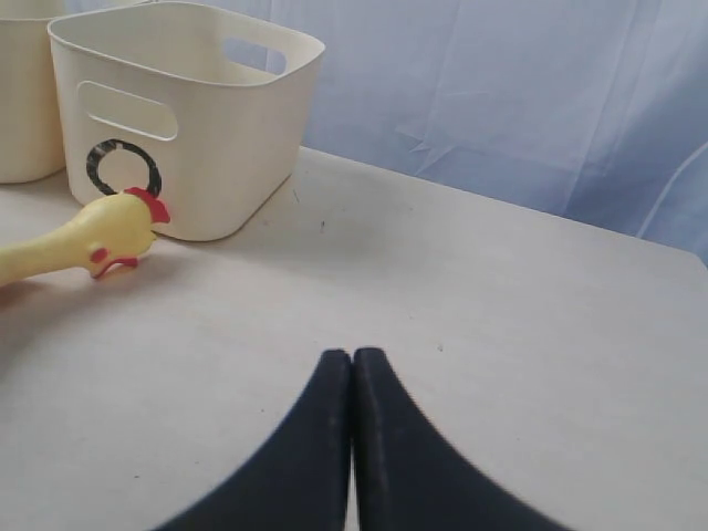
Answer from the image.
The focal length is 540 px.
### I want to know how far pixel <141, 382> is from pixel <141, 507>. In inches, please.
3.1 inches

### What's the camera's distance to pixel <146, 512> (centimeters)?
26.3 centimeters

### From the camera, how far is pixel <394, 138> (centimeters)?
78.7 centimeters

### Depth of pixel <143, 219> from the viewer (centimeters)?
40.1 centimeters

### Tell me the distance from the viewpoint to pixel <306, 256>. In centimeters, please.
47.7 centimeters

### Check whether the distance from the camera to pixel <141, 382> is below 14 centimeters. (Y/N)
N

